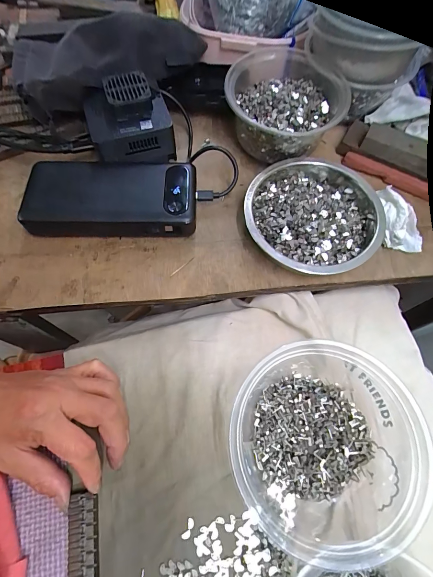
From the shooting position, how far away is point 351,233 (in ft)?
0.92

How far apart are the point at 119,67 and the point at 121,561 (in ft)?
1.35

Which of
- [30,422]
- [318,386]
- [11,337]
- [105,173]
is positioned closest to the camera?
[30,422]

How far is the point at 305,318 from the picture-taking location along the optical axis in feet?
0.94

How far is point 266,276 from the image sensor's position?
11.08 inches

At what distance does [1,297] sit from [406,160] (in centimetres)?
40.0

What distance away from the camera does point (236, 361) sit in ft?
0.91

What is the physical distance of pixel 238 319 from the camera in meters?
0.30

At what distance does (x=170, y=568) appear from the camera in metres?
0.22

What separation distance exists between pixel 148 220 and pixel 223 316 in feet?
0.38

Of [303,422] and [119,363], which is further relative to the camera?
[119,363]

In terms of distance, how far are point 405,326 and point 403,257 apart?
2.73 inches

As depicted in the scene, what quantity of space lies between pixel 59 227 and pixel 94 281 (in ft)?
0.20

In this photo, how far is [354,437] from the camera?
248 millimetres

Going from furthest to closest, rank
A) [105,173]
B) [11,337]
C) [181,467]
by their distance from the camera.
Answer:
1. [11,337]
2. [105,173]
3. [181,467]

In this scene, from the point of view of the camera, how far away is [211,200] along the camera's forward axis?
300 mm

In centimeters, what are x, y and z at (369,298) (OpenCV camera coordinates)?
(15.7, 1.0, 31.7)

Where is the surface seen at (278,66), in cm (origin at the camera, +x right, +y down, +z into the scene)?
(6.4, -23.2, 32.4)

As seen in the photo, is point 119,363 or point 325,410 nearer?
point 325,410

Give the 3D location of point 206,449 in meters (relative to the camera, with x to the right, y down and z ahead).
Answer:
(-0.008, 0.128, 0.245)

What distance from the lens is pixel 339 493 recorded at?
239 mm

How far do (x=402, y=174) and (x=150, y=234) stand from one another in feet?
0.86

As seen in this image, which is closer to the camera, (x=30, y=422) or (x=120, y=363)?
(x=30, y=422)
